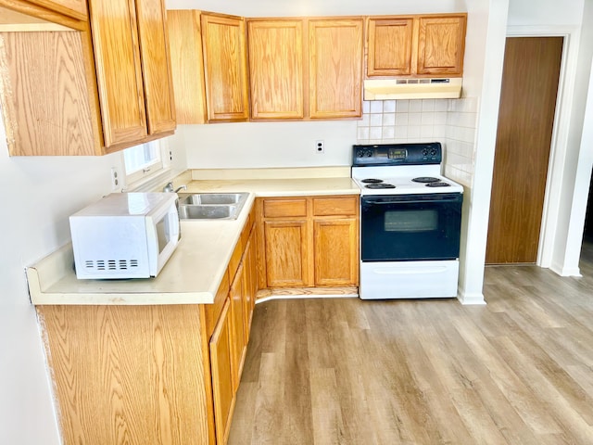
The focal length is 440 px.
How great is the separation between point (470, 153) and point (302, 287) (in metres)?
1.65

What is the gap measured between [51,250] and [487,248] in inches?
147

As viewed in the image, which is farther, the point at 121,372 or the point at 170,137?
the point at 170,137

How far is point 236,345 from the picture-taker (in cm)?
228

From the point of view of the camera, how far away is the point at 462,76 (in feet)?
11.2

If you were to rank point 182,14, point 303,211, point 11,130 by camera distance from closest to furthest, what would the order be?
point 11,130 → point 182,14 → point 303,211

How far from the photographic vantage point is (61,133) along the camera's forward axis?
1.42m

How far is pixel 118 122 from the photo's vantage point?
4.98 feet

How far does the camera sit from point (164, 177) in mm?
3170

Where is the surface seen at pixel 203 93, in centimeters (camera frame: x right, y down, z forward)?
(-63, -88, 300)

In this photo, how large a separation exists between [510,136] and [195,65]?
2799 mm

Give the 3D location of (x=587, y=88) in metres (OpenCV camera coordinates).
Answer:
(2.39, -1.10, 3.63)

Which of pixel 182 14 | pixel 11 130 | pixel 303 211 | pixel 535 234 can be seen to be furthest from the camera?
pixel 535 234

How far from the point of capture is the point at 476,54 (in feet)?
10.4

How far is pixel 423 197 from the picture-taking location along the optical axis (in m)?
3.31

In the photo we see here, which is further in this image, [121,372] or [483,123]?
[483,123]

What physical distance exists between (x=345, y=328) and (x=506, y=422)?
3.86 ft

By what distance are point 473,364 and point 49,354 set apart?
2.25m

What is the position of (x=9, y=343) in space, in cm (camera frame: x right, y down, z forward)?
(-94, 40, 144)

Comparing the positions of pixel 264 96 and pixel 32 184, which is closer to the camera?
pixel 32 184

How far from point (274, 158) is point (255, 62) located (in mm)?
841

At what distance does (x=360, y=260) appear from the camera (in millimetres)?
3465

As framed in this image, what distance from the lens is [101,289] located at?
63.4 inches
